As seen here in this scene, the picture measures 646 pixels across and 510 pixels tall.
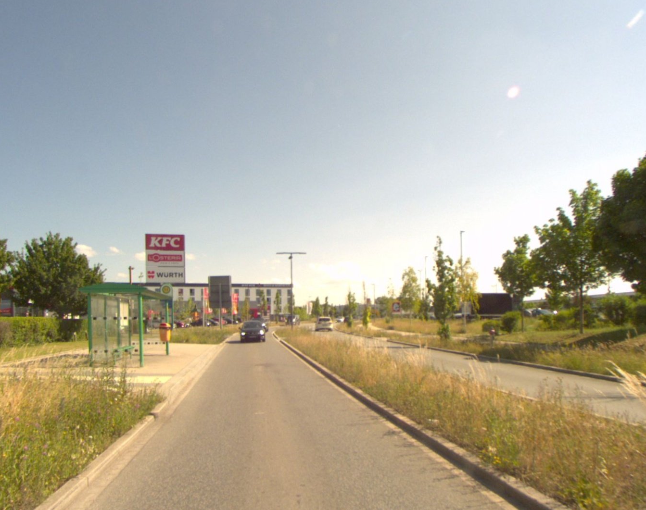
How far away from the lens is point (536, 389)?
10.6 meters

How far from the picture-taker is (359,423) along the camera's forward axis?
22.3ft

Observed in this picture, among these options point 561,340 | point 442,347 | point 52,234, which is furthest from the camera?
point 52,234

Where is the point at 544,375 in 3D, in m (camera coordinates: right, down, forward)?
(6.75, 3.74, 13.47)

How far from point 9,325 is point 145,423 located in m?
17.0

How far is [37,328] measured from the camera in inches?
848

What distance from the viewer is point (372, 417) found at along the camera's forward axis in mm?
7303

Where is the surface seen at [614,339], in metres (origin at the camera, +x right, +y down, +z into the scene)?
(13.91, 4.20, 21.60)

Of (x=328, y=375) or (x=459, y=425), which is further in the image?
(x=328, y=375)

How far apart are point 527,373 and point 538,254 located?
530 inches

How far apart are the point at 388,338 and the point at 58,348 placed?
870 inches

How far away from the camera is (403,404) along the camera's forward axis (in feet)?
21.6

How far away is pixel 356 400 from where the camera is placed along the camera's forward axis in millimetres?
8514

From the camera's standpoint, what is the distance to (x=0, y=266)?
17.1 m

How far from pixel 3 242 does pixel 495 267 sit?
27368 mm

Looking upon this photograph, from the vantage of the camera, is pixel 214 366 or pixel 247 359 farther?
pixel 247 359

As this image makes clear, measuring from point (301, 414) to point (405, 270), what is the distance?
4524cm

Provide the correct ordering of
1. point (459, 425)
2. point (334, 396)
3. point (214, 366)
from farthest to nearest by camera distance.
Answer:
point (214, 366) > point (334, 396) > point (459, 425)

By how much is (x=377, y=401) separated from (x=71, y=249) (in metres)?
24.5

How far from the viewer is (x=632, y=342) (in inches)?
796

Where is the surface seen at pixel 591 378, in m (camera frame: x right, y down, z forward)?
(7.43, 3.47, 12.24)

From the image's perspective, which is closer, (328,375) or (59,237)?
(328,375)

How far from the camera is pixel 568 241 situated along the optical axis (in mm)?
23939
